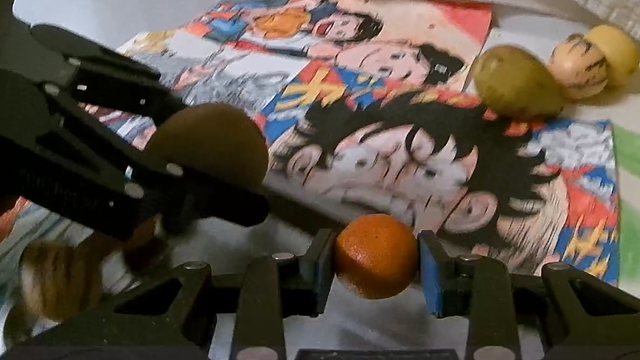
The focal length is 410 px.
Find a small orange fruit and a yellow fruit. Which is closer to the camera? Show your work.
Small orange fruit: at (376, 255), depth ≈ 13.2 cm
Yellow fruit: at (619, 50), depth ≈ 29.3 cm
Compare the depths: 13.2 < 29.3
Answer: small orange fruit
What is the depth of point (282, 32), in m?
0.435
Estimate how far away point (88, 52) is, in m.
0.167
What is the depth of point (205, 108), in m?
0.177
